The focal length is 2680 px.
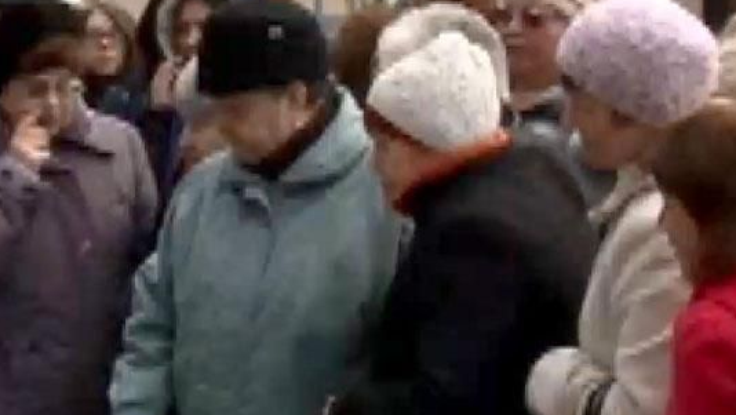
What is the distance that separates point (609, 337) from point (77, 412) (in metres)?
1.95

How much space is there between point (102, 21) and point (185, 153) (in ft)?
3.52

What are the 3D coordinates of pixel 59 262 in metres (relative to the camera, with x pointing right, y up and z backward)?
(-0.72, -0.13, -6.20)

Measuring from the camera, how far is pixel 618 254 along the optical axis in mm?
4722

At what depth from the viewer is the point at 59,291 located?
20.4ft

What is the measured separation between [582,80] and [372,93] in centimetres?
42

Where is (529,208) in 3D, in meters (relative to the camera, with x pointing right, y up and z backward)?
(0.30, 0.00, -5.02)

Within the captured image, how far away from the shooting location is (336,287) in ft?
17.6

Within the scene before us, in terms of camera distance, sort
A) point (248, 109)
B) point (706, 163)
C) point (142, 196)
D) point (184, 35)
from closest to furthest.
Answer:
point (706, 163)
point (248, 109)
point (142, 196)
point (184, 35)

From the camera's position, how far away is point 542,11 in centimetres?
638

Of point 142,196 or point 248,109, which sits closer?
point 248,109

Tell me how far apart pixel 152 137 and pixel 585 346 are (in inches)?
111

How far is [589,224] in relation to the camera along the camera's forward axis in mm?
5111

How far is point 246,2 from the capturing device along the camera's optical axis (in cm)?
537

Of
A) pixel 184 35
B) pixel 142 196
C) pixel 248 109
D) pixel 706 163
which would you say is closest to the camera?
pixel 706 163

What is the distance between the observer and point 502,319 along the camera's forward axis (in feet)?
16.3

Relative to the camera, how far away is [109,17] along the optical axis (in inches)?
321

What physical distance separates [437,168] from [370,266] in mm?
405

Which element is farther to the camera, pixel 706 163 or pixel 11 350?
pixel 11 350

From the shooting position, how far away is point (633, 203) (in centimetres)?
480

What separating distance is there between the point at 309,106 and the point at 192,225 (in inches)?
15.8

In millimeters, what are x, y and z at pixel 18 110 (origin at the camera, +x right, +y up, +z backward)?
(-817, 225, -6236)

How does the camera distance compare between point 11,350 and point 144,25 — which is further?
point 144,25
